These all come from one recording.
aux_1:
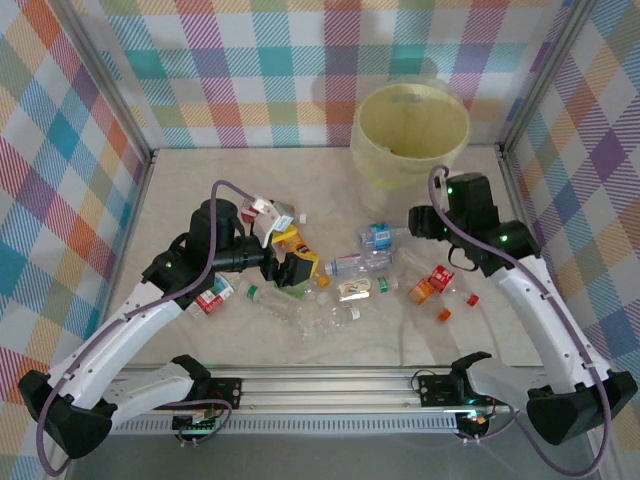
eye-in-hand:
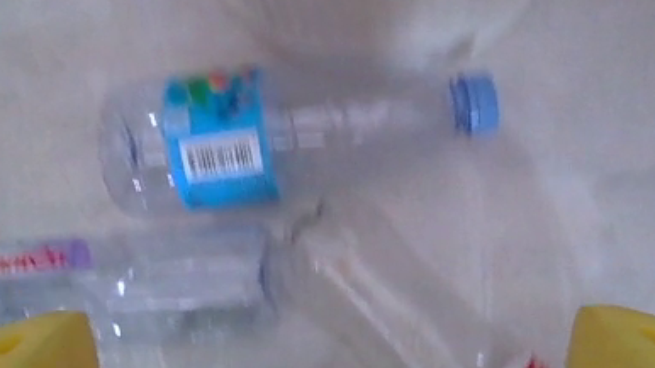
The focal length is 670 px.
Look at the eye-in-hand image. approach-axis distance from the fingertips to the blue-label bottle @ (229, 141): 0.201 m
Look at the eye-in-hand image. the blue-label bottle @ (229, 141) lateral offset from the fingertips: Left: 0.044 m
